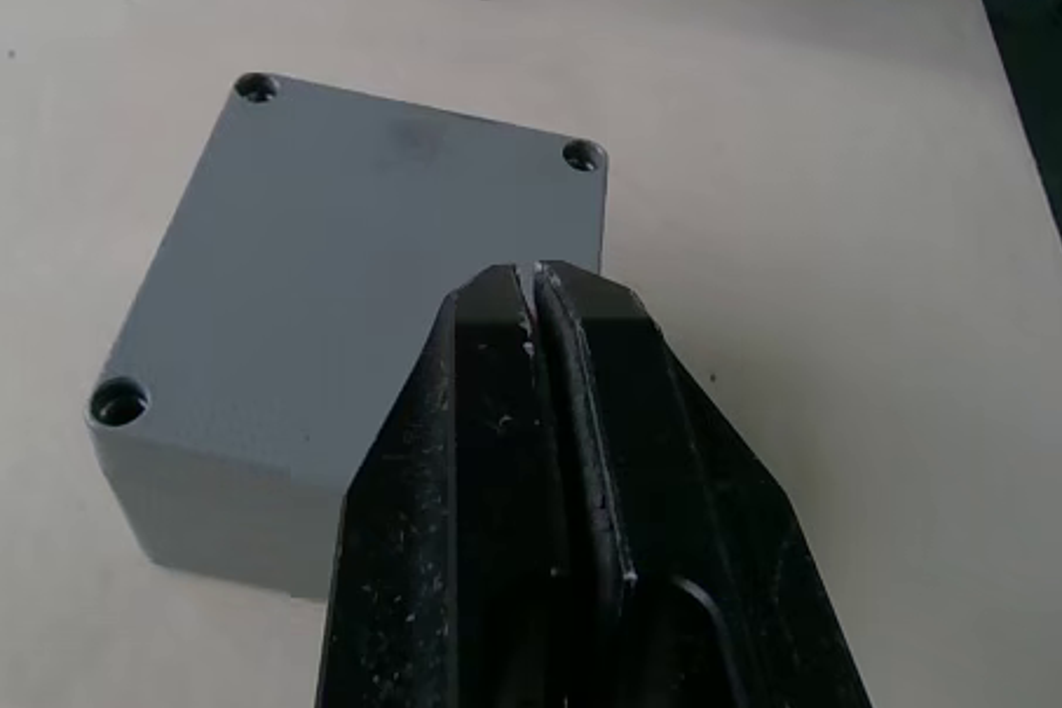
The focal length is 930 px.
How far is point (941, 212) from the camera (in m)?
0.249
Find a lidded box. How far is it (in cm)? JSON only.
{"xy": [350, 324], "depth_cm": 14.3}
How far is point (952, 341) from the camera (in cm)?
22.2
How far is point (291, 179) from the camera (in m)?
0.160
